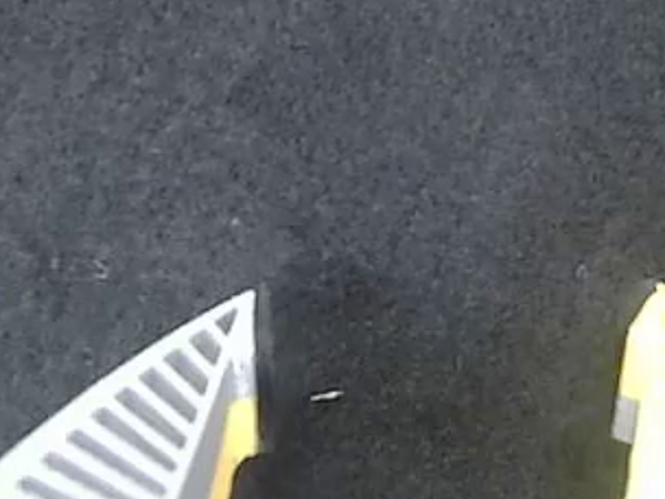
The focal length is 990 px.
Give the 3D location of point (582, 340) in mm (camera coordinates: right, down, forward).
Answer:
(37, 13, 149)

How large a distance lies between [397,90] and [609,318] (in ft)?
0.15

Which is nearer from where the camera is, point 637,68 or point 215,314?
point 215,314

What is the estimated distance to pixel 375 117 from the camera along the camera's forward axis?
0.476ft

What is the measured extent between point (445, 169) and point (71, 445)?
2.75 inches

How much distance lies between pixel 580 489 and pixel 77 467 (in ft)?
0.26

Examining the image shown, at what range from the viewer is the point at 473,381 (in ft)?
0.48

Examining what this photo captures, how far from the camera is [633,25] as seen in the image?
15.0 cm

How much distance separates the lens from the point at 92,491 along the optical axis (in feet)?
0.31

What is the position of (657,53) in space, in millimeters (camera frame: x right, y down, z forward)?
(50, -30, 151)

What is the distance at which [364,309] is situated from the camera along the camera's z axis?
14.4 cm

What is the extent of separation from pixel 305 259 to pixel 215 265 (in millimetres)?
13

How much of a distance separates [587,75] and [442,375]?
1.96 inches

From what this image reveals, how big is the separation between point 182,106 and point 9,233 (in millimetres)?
30

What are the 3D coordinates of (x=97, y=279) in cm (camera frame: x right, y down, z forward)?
(-3.3, 0.4, 14.0)

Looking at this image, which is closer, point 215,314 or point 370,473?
point 215,314

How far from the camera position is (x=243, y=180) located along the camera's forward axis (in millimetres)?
142

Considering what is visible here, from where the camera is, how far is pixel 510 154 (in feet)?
0.48

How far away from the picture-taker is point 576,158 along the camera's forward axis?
14.9 cm

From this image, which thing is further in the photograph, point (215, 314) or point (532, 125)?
point (532, 125)

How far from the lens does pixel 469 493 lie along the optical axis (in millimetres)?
146
